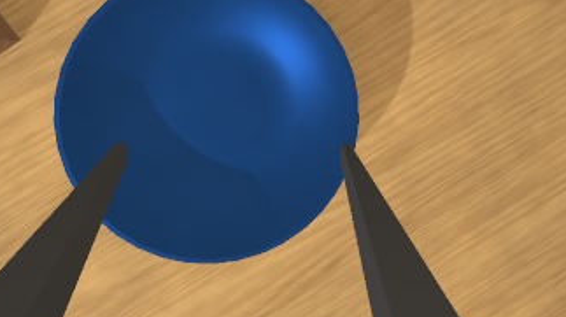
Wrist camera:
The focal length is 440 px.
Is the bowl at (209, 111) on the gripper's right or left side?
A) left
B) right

A

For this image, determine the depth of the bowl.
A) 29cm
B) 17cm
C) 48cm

A

